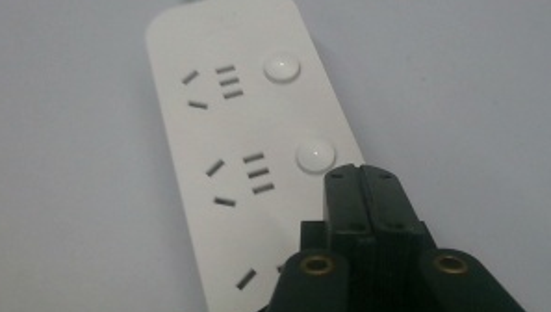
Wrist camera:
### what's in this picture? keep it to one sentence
a dark robot gripper is reaching over a white power strip with sockets and round buttons, lying on a plain greyish surface.

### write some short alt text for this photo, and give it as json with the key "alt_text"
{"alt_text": "a black gripper over a white power strip with round buttons on a pale surface"}

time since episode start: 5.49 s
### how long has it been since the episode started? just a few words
5.49 seconds

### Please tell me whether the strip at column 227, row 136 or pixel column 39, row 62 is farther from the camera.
I'd go with pixel column 39, row 62.

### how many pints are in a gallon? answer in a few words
8 pints

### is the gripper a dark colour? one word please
yes

